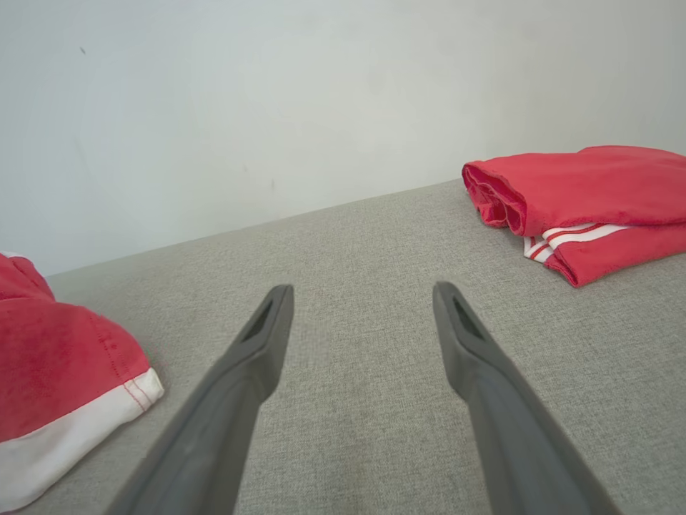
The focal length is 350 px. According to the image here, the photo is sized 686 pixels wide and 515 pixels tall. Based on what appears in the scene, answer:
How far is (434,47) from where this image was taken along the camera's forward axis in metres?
0.484

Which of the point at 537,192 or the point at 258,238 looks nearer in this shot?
the point at 537,192

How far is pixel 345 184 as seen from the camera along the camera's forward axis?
0.588 m

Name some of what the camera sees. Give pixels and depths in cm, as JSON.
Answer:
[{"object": "garment", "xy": [10, 373], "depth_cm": 19.0}]

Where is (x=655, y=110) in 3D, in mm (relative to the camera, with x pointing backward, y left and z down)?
(-511, -506, -239)

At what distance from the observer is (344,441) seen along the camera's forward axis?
0.568ft

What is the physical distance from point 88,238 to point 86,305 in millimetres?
362

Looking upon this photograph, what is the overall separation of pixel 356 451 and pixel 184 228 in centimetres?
56.2

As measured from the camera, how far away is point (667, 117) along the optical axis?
516mm

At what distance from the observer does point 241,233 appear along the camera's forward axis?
16.84 inches

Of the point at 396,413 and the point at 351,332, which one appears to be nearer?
the point at 396,413

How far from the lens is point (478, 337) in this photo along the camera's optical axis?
0.088 meters

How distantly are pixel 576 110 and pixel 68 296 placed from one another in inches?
28.46

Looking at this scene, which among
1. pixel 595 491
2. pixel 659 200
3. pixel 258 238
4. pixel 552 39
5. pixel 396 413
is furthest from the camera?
pixel 552 39

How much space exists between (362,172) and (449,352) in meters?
0.515

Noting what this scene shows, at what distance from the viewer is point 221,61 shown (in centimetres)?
50.0

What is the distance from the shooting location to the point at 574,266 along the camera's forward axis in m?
0.213

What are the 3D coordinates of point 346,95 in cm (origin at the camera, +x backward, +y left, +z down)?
(-51.9, -0.6, -24.0)
